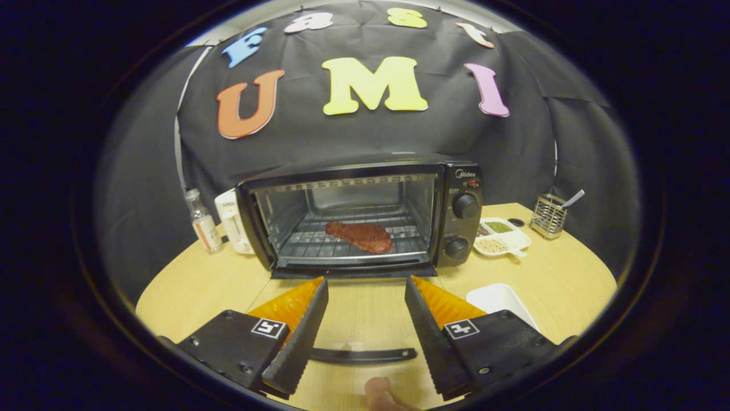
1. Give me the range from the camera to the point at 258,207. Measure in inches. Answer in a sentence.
In this image, the depth of the point at 258,207 is roughly 9.0 inches.
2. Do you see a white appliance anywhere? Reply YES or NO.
YES.
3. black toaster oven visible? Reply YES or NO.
YES.
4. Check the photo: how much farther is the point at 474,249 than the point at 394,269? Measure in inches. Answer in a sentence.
How much farther the point at 474,249 is than the point at 394,269 from the camera: 2.5 inches.
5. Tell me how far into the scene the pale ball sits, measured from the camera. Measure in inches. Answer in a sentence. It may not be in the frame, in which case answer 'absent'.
absent
